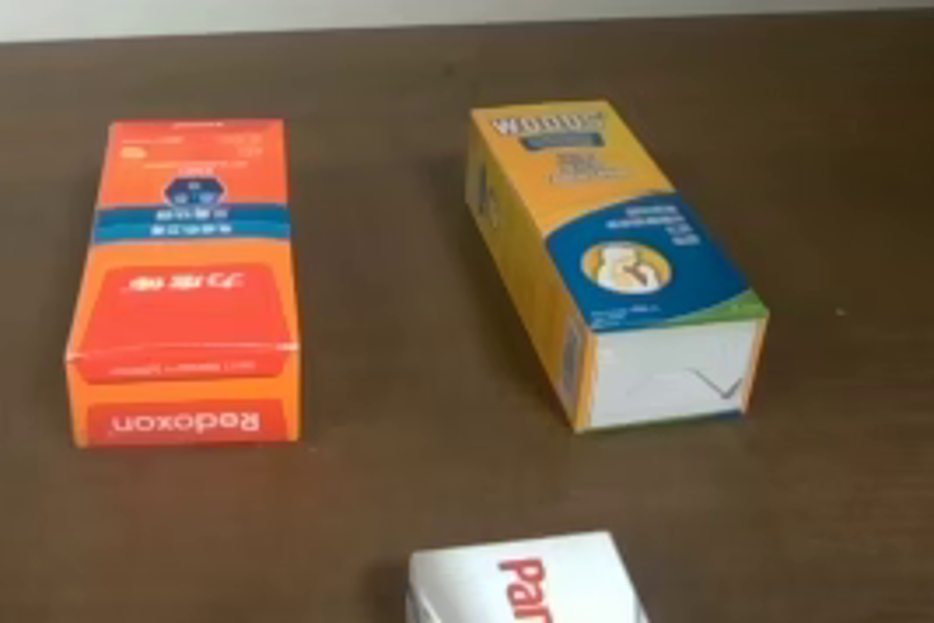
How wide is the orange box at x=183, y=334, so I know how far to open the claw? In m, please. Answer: 0.066m, roughly.
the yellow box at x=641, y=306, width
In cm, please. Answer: About 6.7cm.
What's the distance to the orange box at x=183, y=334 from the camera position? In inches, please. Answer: The camera is 13.2in from the orange box at x=183, y=334.
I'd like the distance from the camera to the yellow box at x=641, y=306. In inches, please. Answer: It's roughly 13.3in from the lens.
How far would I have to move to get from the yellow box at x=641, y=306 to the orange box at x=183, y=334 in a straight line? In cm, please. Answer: My estimate is 13.7cm.
